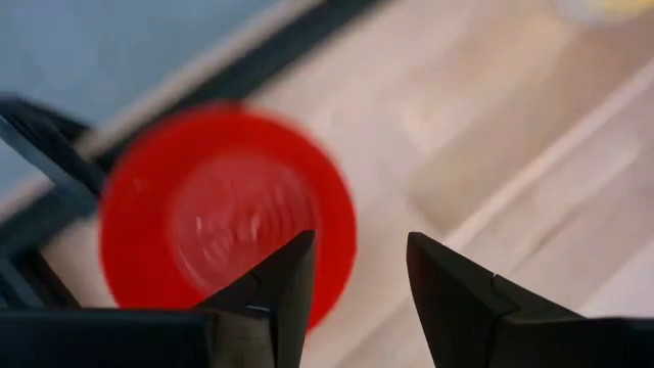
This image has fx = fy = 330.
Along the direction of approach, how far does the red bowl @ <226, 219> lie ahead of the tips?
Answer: about 7.9 cm
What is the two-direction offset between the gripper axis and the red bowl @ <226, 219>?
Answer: 7.1 cm to the left, 2.9 cm down
